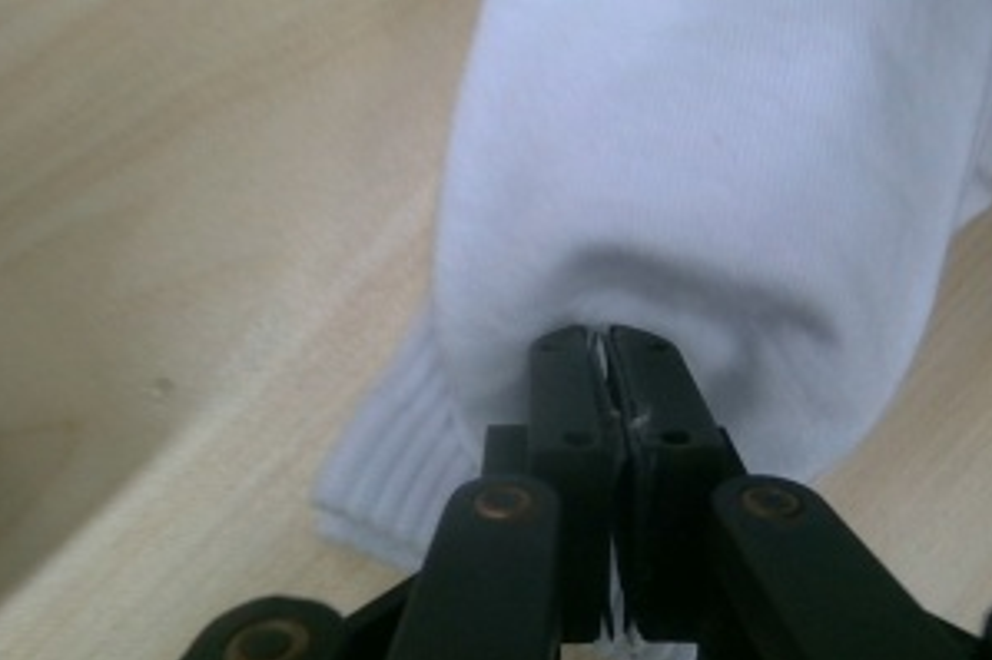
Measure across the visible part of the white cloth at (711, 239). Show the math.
Real span ≈ 7.3 cm
Endpoints: (454, 154), (926, 311)
Span in the image = sqrt((926 - 454)^2 + (311 - 154)^2) = 497 px
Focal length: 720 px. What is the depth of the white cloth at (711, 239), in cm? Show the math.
Distance = focal length * real span / span in the image = 720 * 7.3 / 497 = 10.6 cm
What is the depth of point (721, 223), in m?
0.093
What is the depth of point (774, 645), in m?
0.050
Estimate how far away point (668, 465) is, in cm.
6.7
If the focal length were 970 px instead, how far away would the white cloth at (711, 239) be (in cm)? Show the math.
Distance = focal length * real span / span in the image = 970 * 7.3 / 497 = 14.2 cm
